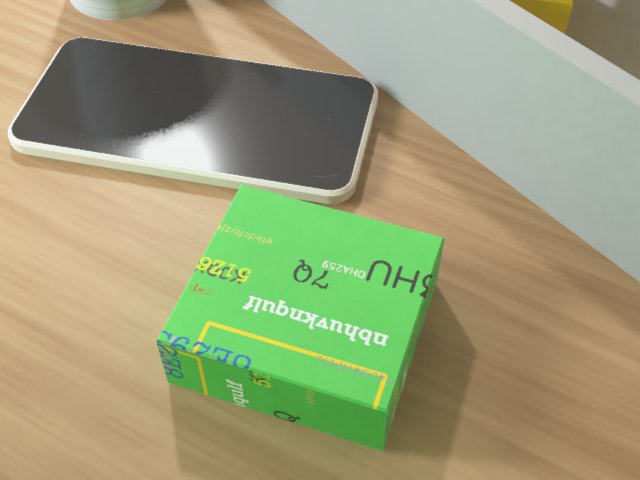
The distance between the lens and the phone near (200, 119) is 15 in.
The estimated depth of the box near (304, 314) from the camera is 11 in.
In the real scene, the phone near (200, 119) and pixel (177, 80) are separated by 1 in, point to point.
